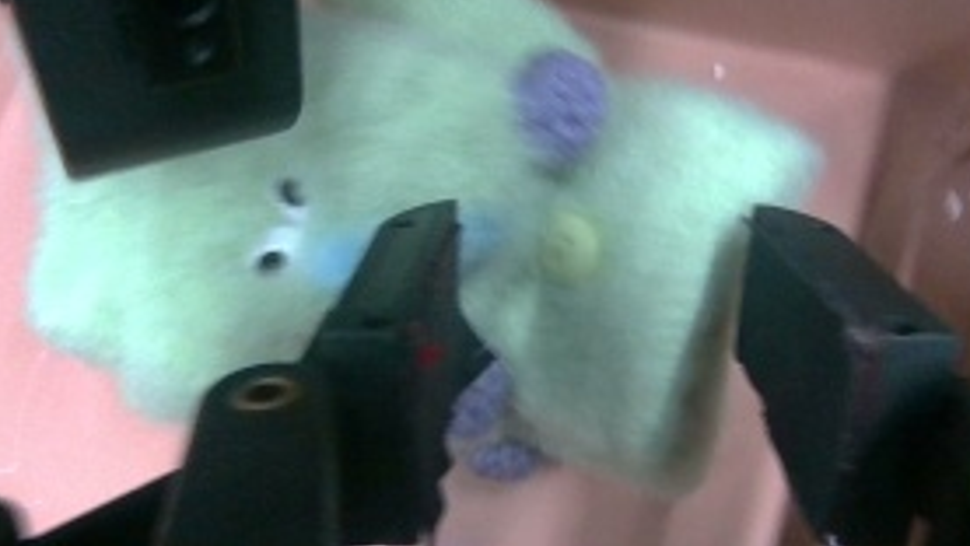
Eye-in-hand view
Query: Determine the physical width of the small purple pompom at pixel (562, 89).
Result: 0.5 in
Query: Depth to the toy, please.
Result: 4.0 in
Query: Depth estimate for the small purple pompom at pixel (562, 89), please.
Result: 3.9 in
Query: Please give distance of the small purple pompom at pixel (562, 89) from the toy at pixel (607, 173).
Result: 0.5 in
